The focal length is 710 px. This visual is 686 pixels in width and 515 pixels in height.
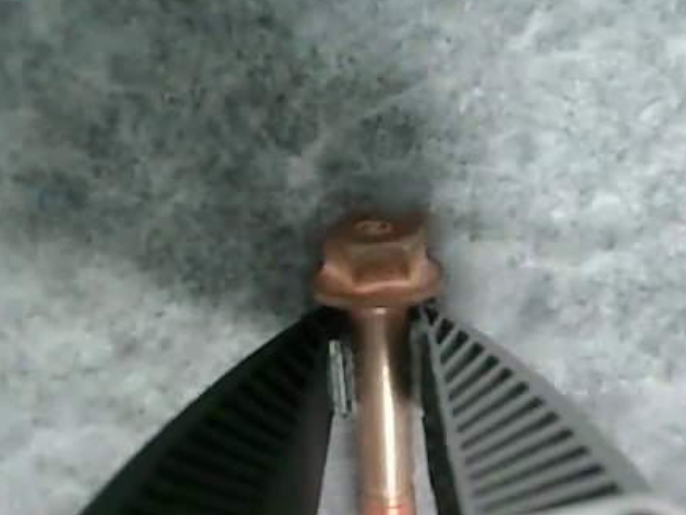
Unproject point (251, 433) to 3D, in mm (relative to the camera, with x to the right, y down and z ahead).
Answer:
(-12, 23, 98)

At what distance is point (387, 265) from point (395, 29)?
1.38 inches

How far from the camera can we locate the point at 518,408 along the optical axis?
94 millimetres

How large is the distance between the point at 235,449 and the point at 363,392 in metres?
0.025

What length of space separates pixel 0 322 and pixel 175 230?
0.035m

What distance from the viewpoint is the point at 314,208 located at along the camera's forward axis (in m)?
0.115

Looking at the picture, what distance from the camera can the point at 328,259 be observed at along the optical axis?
108 mm

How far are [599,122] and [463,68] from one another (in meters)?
0.023

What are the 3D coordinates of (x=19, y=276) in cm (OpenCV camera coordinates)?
(-5.3, 0.3, 12.4)

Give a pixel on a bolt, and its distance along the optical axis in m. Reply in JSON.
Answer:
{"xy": [379, 267], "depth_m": 0.104}

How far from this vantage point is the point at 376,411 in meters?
0.114

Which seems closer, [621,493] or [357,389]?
[621,493]

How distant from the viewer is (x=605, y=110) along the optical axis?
10.5cm

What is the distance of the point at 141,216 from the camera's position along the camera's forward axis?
0.388 ft

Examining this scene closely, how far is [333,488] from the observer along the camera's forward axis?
0.136 metres

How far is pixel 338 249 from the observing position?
0.106 meters

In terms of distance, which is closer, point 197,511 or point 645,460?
point 197,511
